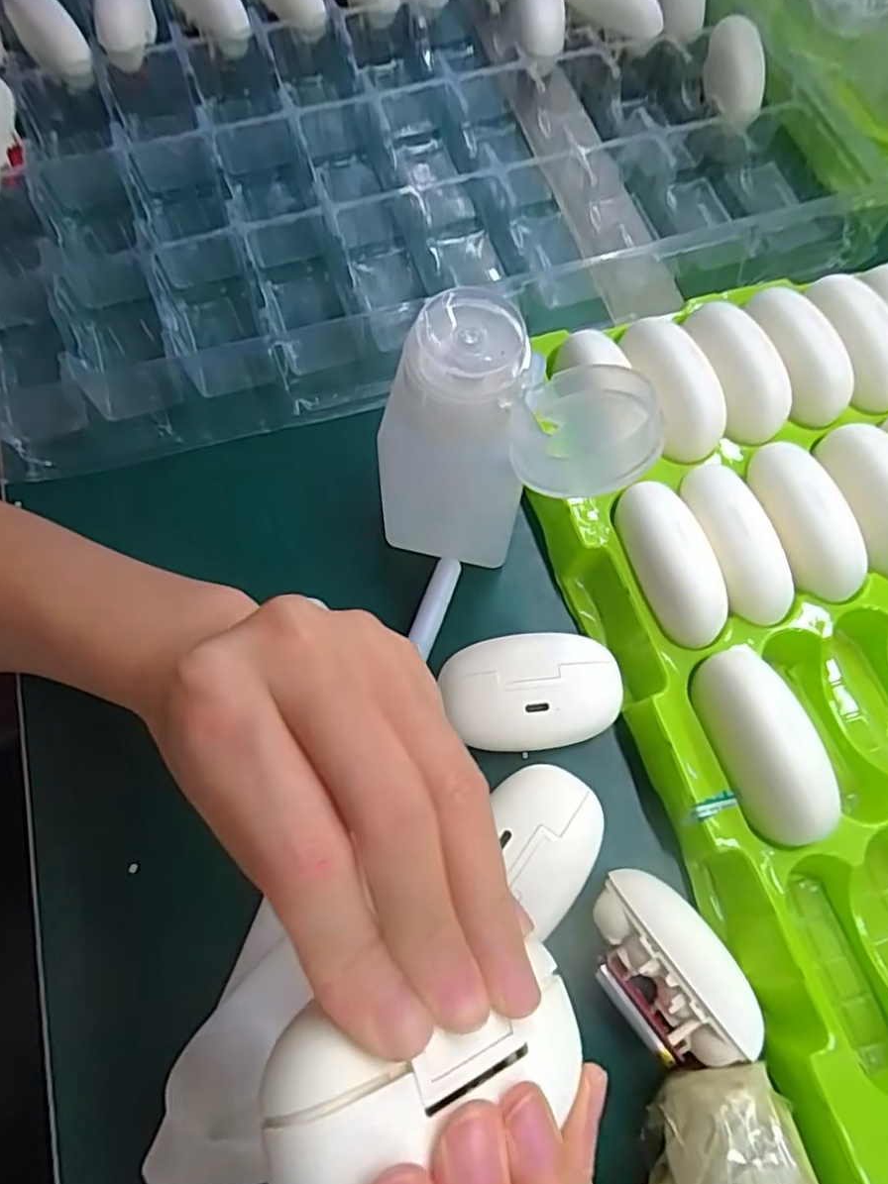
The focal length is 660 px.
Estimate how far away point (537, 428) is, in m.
0.208
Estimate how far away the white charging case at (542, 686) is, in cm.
25.5
